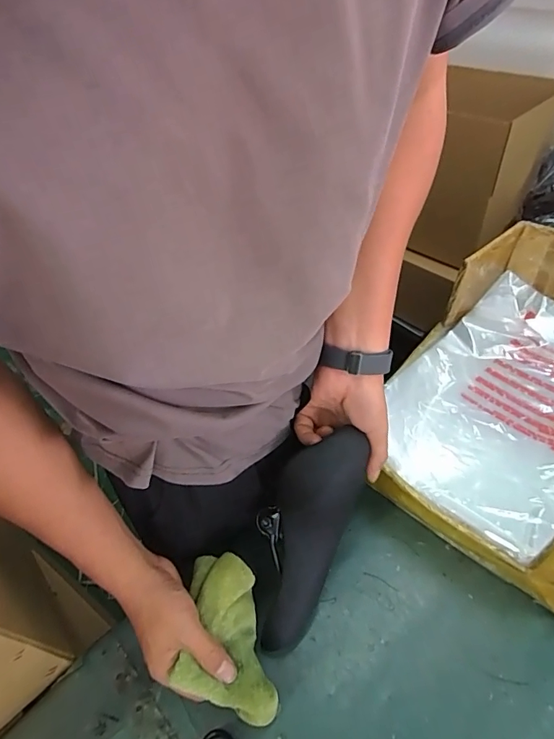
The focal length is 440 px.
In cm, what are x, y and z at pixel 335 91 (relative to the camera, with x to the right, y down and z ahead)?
(2.8, -13.6, 21.6)

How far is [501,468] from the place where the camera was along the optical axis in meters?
0.578

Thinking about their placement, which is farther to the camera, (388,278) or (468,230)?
(468,230)

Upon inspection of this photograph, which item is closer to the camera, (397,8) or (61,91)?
(61,91)

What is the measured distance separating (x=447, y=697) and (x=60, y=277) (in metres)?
0.564

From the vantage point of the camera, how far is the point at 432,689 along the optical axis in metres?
0.490

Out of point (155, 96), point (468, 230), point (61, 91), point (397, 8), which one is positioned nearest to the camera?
point (61, 91)

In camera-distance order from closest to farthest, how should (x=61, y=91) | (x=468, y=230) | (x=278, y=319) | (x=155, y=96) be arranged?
(x=61, y=91)
(x=155, y=96)
(x=278, y=319)
(x=468, y=230)

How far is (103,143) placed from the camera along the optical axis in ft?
0.544

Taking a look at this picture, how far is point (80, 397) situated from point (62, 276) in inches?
7.34

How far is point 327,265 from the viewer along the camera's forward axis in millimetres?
304

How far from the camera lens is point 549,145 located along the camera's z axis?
3.386 ft

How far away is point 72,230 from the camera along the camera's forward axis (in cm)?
17.6

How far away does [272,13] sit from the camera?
0.584ft

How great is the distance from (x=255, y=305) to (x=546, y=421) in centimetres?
51.0

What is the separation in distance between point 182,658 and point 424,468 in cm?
35.2

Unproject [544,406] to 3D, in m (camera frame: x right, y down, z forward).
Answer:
(0.378, 0.052, 0.630)

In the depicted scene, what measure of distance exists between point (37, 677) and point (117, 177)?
564 mm

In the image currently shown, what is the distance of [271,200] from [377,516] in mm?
488

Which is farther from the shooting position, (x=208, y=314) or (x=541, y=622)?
(x=541, y=622)

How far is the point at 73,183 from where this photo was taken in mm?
165

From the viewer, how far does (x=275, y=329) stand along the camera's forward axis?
32.3 centimetres

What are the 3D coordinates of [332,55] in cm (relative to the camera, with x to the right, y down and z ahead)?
(2.5, -14.4, 20.3)
